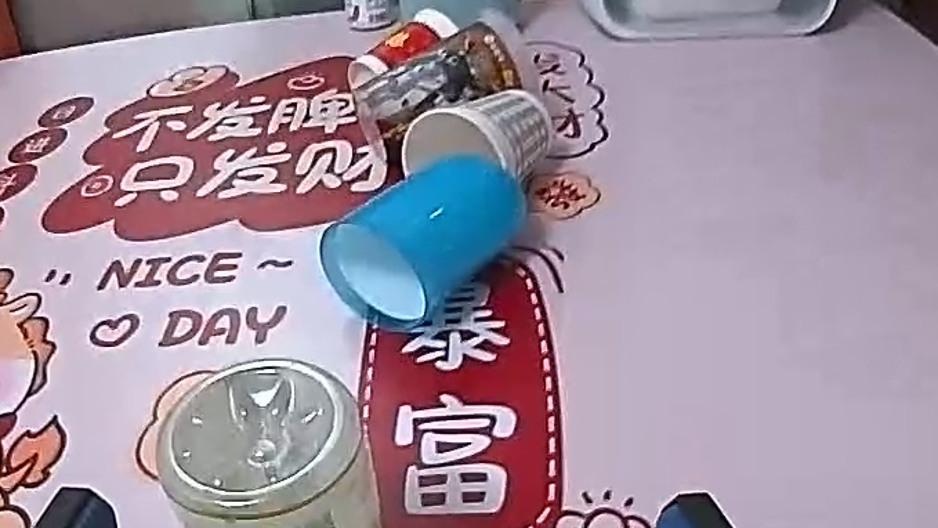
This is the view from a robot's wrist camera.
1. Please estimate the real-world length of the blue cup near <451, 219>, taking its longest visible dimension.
around 11 cm
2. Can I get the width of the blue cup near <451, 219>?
around 6 cm
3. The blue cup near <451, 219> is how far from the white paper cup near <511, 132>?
around 10 cm
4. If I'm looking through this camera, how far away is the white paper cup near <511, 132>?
around 50 cm
